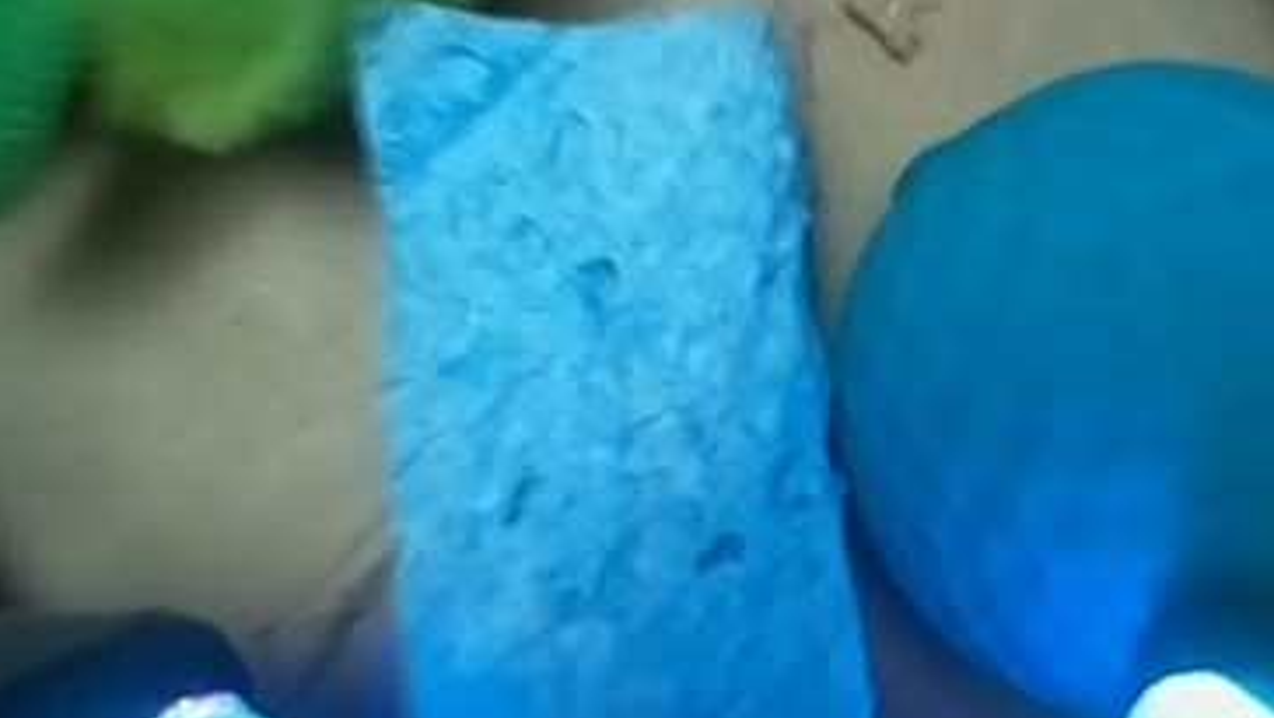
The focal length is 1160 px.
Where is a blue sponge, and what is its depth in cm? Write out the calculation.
Location: (617, 551)
Endpoints: (401, 587), (843, 535)
Span in the image = √((843 − 401)² + (587 − 535)²) = 445 px
Physical span ≈ 2.4 cm
Distance = focal length × physical span / span in the image = 1160 × 2.4 / 445 = 6.3 cm
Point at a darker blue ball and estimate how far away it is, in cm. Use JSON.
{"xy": [1181, 348], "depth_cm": 5.8}
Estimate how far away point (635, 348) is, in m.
0.063
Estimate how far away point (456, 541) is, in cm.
6.3
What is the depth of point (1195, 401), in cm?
5.8
